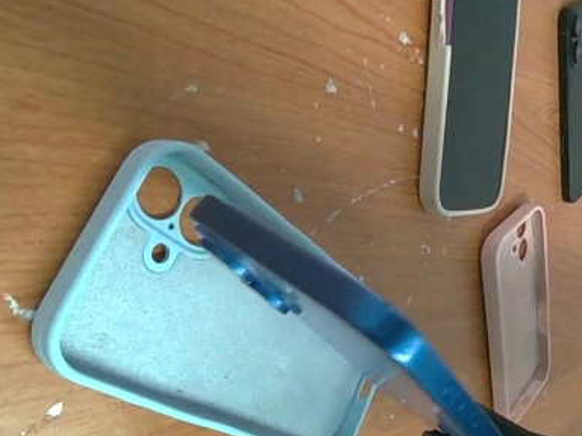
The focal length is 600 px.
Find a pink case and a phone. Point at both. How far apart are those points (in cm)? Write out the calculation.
Pink case: pixel (513, 270), depth ~ 39.9 cm
Phone: pixel (581, 18), depth ~ 41.6 cm
Offset in the image plane ~ 18.5 cm
Depth offset = 41.6 - 39.9 = 1.7 cm
Total distance = sqrt(offset in the image plane**2 + depth offset**2) = sqrt(18.5**2 + 1.7**2) = 18.6 cm
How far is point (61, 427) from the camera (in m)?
0.170
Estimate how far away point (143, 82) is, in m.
0.173
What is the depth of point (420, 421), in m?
0.340
